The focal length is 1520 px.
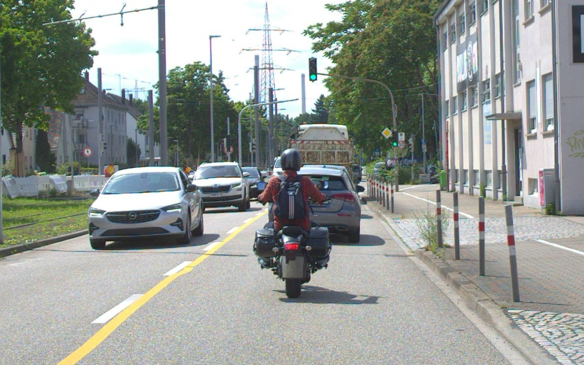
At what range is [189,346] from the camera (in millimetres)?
11968

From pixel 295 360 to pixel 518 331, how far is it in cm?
270

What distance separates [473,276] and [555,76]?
74.4ft

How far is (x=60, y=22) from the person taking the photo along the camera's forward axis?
7731 centimetres

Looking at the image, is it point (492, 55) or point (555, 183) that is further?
point (492, 55)

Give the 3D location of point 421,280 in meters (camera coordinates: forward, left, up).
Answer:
(19.30, -1.64, -1.24)

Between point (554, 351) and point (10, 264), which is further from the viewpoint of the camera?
point (10, 264)

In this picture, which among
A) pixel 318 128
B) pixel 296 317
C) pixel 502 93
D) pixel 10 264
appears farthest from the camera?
pixel 318 128

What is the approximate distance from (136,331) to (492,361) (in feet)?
10.7

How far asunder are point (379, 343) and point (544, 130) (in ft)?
104

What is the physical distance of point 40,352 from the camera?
11.4 m

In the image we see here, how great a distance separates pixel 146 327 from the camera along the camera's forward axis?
13339 mm

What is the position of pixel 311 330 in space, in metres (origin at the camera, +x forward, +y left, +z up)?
(13.25, -0.17, -1.28)

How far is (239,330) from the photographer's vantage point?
13138 mm

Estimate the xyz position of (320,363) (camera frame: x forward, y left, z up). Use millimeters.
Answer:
(11138, -209, -1319)

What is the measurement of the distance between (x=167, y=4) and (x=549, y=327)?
45.9m

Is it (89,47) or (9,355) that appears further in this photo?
(89,47)

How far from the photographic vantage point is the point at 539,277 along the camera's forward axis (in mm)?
17935

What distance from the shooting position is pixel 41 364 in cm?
1086

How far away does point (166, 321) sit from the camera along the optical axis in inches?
544

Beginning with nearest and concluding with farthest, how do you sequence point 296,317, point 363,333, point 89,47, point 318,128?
point 363,333, point 296,317, point 318,128, point 89,47

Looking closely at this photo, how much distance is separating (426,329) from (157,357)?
3134 mm

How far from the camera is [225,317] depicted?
46.9 feet
